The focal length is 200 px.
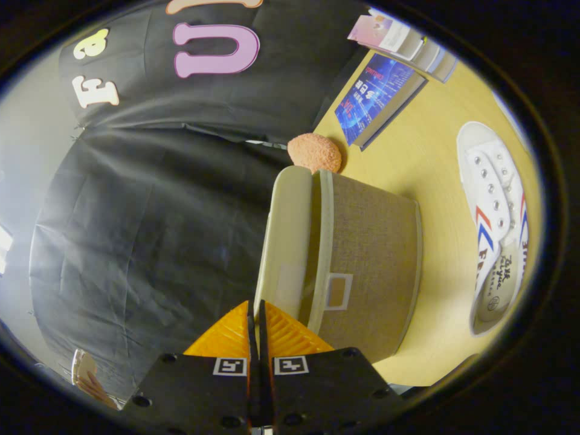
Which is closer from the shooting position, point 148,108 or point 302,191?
point 302,191

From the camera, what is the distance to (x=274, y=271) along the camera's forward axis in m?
0.14

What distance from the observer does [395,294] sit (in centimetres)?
18.8

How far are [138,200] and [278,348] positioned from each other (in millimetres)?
816

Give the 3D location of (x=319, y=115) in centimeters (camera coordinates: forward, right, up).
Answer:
(67.8, 13.1, 45.5)

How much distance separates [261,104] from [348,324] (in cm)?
79.6

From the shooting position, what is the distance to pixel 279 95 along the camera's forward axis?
603 millimetres

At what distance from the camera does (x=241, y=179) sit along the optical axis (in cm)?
74.5

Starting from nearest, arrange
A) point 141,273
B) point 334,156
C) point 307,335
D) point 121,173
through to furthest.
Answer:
1. point 307,335
2. point 334,156
3. point 141,273
4. point 121,173

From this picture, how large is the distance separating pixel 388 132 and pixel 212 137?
0.72m

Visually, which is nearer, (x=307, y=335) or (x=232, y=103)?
(x=307, y=335)

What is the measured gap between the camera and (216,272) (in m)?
0.62

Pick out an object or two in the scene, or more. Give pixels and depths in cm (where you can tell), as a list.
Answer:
- blue-covered book [379, 96]: 28.5 cm
- lid [284, 241]: 15.0 cm
- yellow-wood table [427, 151]
- storage box [370, 266]: 17.5 cm
- fuzzy orange ball [314, 152]: 46.1 cm

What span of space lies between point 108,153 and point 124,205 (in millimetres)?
385

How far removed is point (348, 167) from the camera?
0.47 m

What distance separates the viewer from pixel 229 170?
74.2 centimetres

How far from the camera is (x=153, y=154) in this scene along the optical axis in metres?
0.69

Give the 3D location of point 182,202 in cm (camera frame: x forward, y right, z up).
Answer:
(65.5, -39.6, 7.0)
